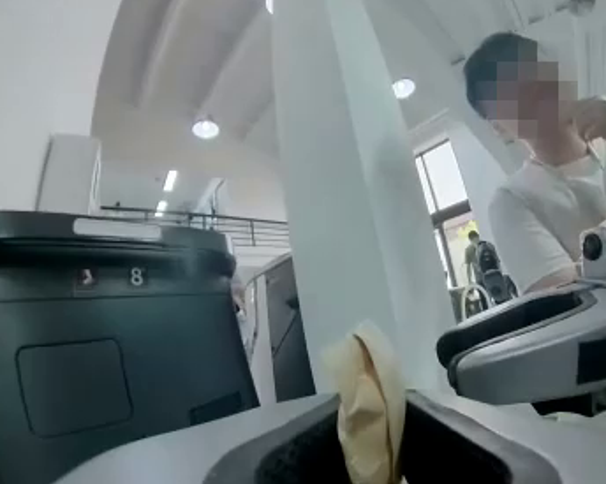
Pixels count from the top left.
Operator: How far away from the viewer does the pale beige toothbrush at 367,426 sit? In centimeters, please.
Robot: 7.3 cm.
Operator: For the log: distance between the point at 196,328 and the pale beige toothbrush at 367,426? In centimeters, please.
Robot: 46.4 cm.
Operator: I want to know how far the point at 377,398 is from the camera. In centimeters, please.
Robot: 7.6 cm.
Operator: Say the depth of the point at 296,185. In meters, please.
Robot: 0.544 m.
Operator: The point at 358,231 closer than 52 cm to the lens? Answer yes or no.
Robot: Yes.
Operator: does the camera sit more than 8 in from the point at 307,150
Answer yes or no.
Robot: Yes.
